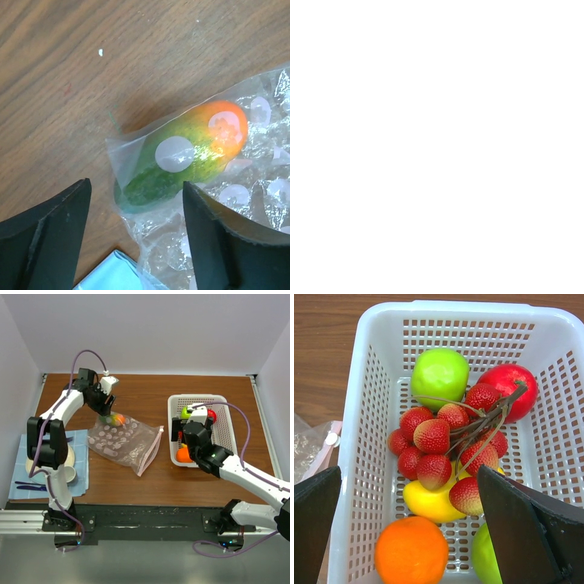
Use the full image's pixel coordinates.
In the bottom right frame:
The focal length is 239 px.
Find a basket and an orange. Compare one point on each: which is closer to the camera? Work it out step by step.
Basket: pixel (466, 309), depth ≈ 27.6 cm
Orange: pixel (412, 550), depth ≈ 21.8 cm
Comparison: 21.8 < 27.6
Answer: orange
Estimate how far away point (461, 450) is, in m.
0.252
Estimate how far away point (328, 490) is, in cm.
12.8
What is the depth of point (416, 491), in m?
0.266
